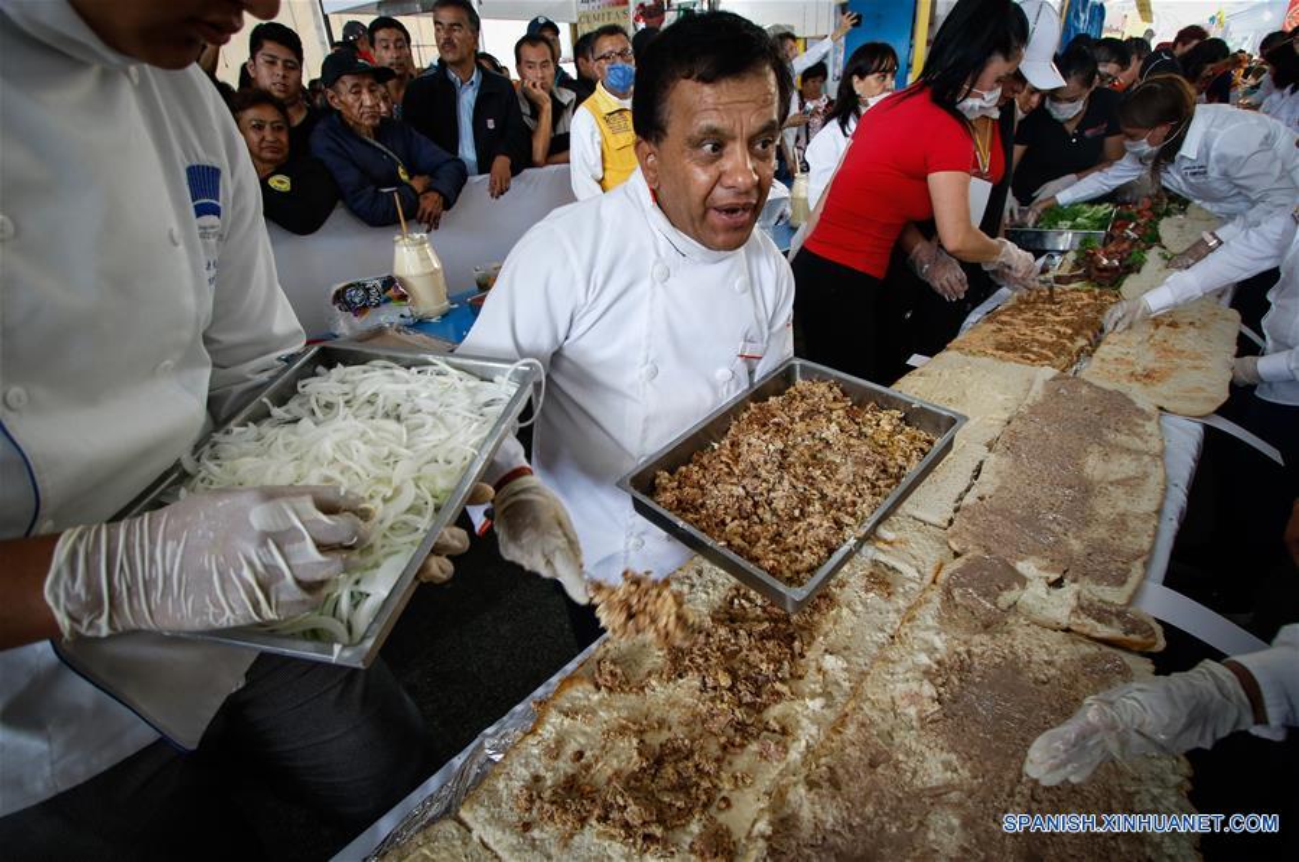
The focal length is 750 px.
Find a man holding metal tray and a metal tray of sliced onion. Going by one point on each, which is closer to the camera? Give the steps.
Man holding metal tray: at (643, 303), depth ~ 85.2 cm
Metal tray of sliced onion: at (368, 455), depth ~ 63.7 cm
Compare the depths: 63.7 < 85.2
Answer: metal tray of sliced onion
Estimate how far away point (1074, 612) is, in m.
0.748
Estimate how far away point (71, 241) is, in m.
0.536
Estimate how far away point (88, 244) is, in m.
0.544
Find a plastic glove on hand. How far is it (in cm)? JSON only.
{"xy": [204, 562], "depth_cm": 49.4}
